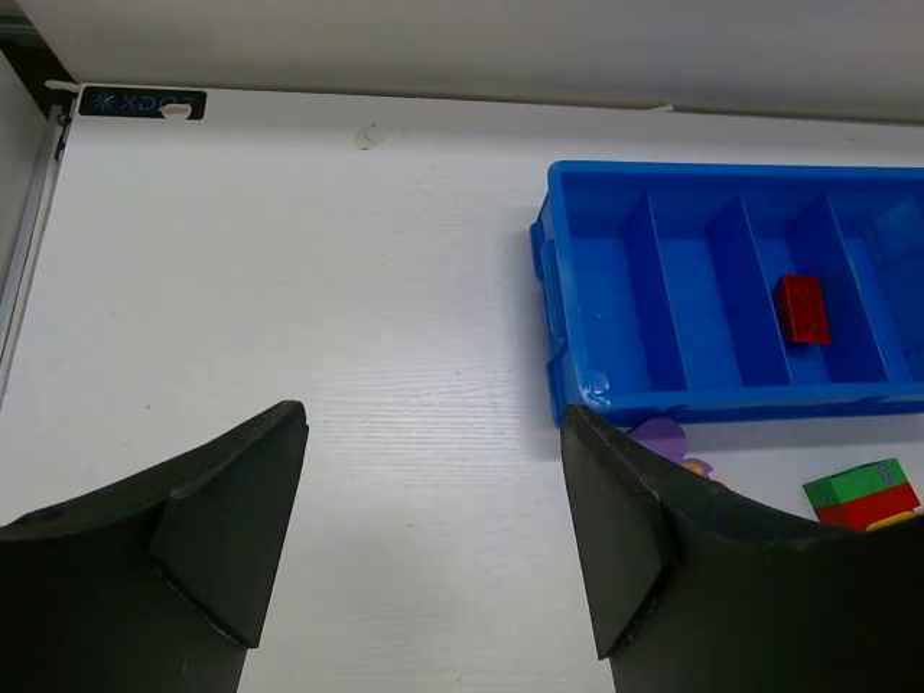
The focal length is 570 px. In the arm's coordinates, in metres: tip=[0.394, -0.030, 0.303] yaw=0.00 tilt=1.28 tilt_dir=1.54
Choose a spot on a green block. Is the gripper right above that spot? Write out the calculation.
Green block: at (864, 480)
Going straight down, the gripper lands at: (396, 526)
Error right in the picture ≈ 0.356 m
Error up in the picture ≈ 0.037 m
Picture right, in the arm's axes = (cos(yaw), sin(yaw)) = (cos(0.00), sin(0.00)) = (1.000, 0.000)
Picture up, in the arm's axes = (-sin(yaw), cos(yaw)) = (0.000, 1.000)
Move = error right × picture right + error up × picture up = 0.356 × (1.000, 0.000) + 0.037 × (0.000, 1.000) = (0.356, 0.037) m
Goal = tip + move = (0.394, -0.030) + (0.356, 0.037) = (0.750, 0.007) m
Length of the move = √(0.356² + 0.037²) = 0.358 m
Lined up (within 0.02 m)? 0.358 ≥ 0.02, so no
